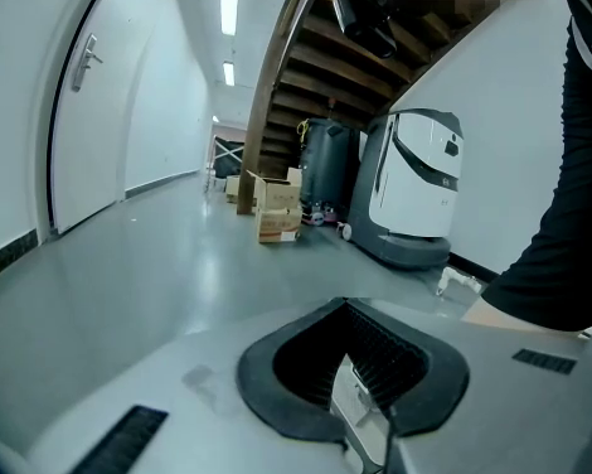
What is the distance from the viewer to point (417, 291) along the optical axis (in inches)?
35.03

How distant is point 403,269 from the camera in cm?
114.3

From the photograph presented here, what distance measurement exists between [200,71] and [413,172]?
441.2 centimetres

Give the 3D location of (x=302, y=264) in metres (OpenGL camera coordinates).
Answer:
(0.038, -0.160, -1.130)

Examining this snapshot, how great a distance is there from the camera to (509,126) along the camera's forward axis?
643mm

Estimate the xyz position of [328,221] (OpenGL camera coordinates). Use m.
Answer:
(0.338, 0.165, -1.994)

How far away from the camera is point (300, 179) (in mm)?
1430

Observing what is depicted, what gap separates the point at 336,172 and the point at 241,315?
5.123 ft

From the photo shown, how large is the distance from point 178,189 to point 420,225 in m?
3.14

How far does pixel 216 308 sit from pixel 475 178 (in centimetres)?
180.5

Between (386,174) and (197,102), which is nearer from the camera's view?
(386,174)

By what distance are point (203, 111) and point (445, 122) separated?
5.32 meters

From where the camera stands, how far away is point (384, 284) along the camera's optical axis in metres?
0.97

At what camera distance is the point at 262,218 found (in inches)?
50.95

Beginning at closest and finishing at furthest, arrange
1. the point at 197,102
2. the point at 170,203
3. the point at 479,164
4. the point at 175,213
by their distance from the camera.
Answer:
the point at 479,164 → the point at 175,213 → the point at 170,203 → the point at 197,102

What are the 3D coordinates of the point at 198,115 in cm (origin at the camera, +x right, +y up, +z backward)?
(-243.4, 270.7, -383.3)

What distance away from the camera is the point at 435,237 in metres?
1.08

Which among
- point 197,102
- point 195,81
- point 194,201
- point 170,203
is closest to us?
point 170,203

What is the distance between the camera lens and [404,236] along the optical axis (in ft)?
3.48

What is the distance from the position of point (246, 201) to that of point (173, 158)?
2267mm

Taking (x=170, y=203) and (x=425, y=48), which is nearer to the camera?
(x=425, y=48)

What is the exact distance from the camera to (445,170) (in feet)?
2.96

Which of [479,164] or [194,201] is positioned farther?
[194,201]
